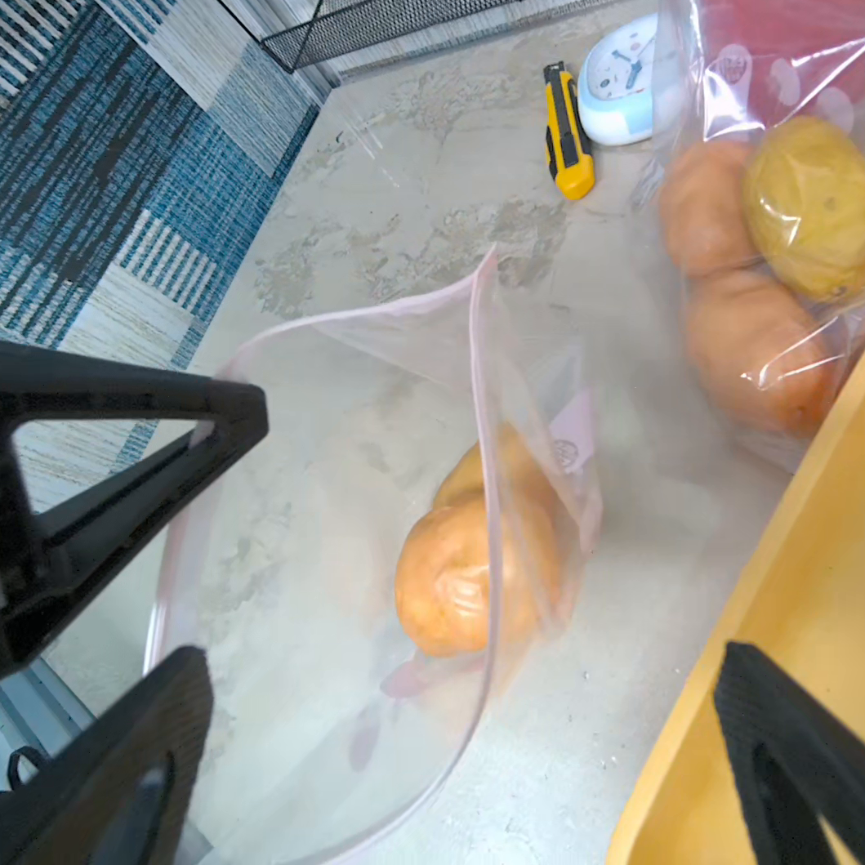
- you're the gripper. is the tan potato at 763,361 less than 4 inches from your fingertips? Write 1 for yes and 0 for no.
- 0
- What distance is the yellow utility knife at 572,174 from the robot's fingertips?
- Approximately 16.1 inches
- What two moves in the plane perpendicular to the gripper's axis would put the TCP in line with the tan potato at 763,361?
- 5.4 inches to the right; 0.9 inches down
